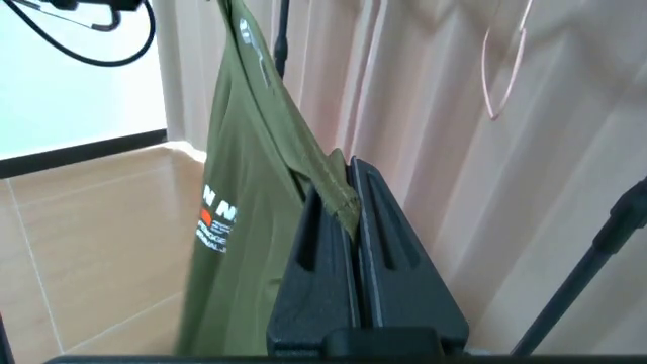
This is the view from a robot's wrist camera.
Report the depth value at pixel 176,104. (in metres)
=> 1.49 metres
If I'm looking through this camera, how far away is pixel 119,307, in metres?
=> 1.04 metres
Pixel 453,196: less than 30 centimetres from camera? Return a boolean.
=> false
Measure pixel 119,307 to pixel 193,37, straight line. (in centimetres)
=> 96 centimetres
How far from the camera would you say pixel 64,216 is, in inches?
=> 53 inches
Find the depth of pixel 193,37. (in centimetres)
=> 118 centimetres
